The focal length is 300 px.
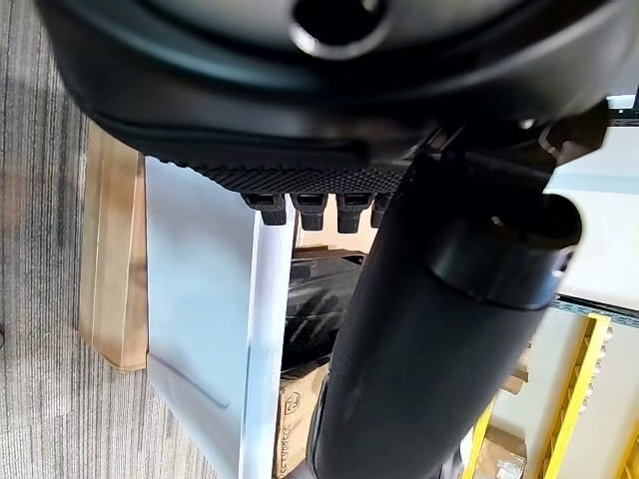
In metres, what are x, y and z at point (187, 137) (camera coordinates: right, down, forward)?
(-0.027, -0.022, 0.055)

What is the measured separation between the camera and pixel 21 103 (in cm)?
43.1

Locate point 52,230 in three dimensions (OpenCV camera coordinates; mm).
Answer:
(-463, -43, 491)

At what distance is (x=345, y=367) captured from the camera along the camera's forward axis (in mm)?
72

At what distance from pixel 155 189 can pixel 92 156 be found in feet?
0.62

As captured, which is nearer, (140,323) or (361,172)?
(361,172)

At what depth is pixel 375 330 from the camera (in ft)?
0.21

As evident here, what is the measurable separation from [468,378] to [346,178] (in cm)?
5.3

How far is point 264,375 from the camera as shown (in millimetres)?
257

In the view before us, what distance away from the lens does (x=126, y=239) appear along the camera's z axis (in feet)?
1.43

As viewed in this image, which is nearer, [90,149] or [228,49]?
[228,49]

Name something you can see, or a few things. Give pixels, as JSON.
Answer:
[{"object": "box wall", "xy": [201, 300]}]

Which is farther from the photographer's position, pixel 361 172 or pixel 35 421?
pixel 35 421

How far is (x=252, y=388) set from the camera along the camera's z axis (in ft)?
0.86

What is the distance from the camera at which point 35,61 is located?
16.99 inches

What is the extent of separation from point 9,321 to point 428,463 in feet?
2.20

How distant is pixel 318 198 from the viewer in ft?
0.47

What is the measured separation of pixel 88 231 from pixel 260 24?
2.015 feet
